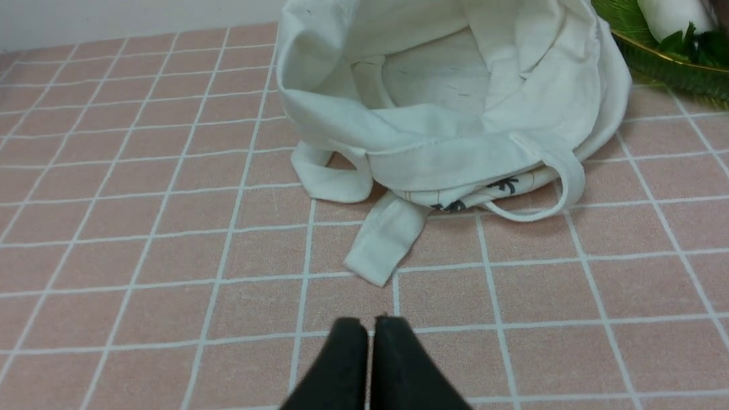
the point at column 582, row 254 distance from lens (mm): 300
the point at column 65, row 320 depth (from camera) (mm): 299
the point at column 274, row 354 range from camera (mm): 272
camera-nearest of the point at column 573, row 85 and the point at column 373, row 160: point at column 373, row 160
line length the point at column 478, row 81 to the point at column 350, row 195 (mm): 145
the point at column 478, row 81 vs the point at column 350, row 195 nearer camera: point at column 350, row 195
